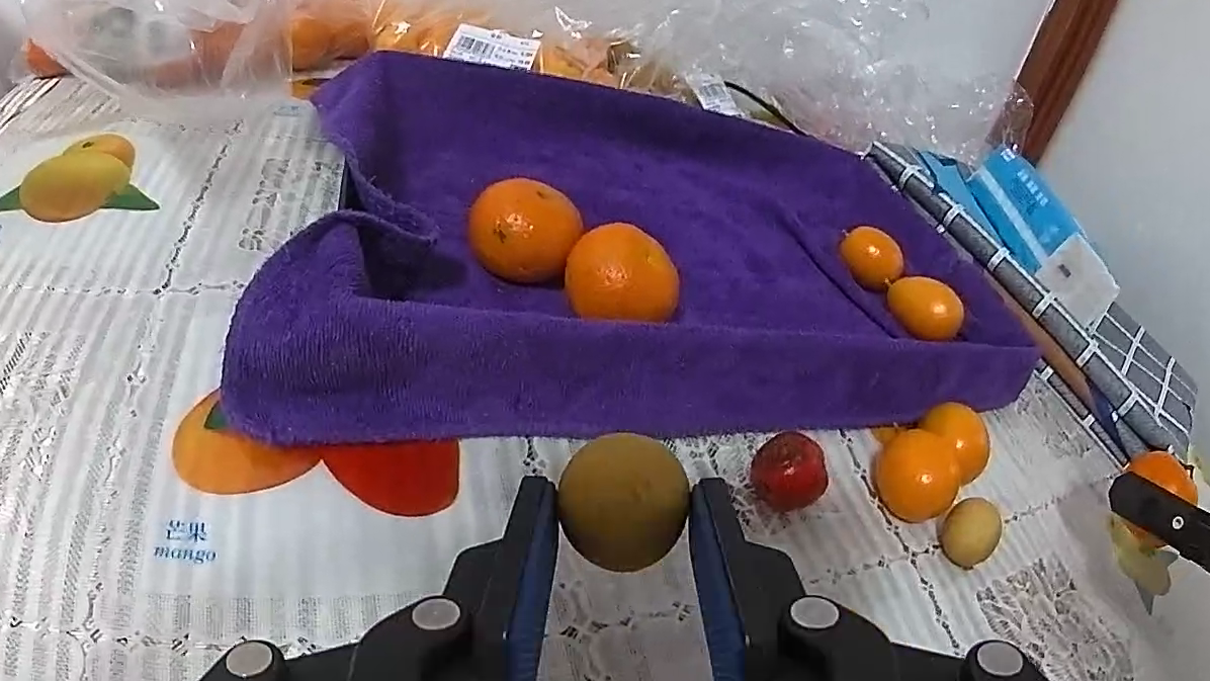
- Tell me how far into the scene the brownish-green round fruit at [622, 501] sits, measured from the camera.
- 113 millimetres
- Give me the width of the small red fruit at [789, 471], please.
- 24 millimetres
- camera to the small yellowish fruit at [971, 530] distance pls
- 186 millimetres
